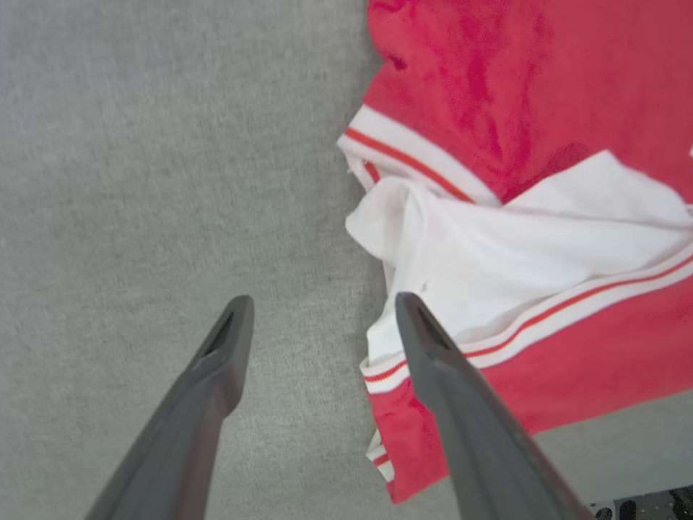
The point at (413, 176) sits 5.4 inches from the camera.
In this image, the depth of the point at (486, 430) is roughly 2.5 inches.
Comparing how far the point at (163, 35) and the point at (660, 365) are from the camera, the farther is the point at (660, 365).
